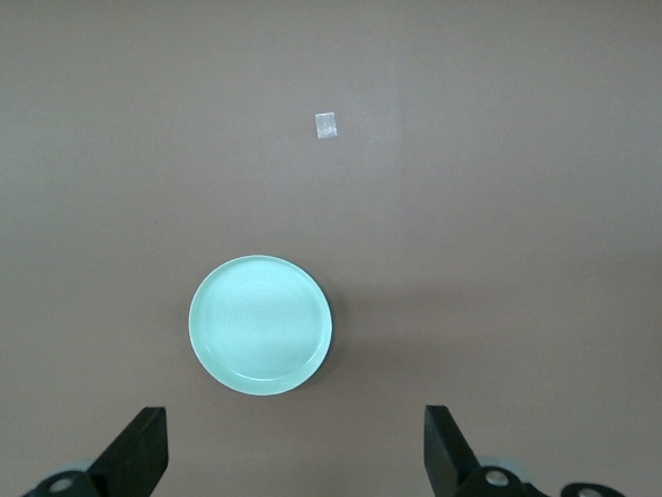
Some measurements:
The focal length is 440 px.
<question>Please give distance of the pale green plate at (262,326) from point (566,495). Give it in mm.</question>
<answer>495 mm</answer>
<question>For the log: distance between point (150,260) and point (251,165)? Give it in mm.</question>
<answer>Roughly 184 mm.</answer>
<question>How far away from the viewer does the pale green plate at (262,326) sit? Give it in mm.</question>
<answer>Looks like 571 mm.</answer>
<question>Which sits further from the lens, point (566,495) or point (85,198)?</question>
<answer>Point (85,198) is more distant.</answer>
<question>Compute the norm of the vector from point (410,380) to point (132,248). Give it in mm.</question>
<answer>They're about 406 mm apart.</answer>
